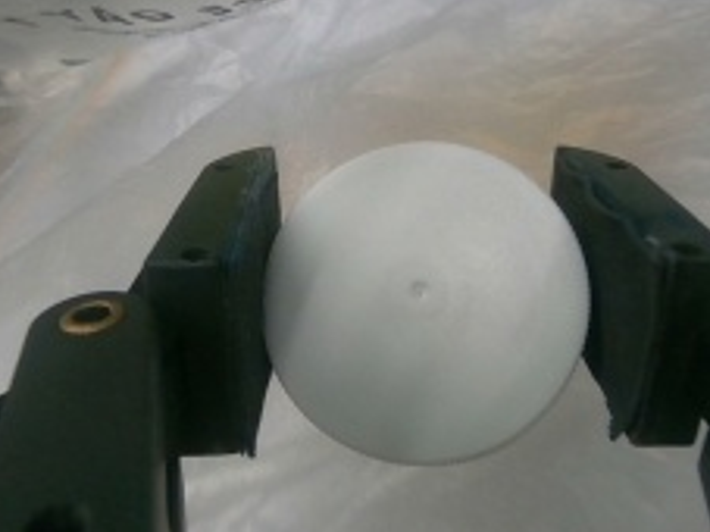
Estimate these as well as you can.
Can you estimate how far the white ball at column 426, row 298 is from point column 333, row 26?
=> 21.7 cm
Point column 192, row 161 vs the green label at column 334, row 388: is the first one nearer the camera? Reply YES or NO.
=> I can't find the green label in this picture.
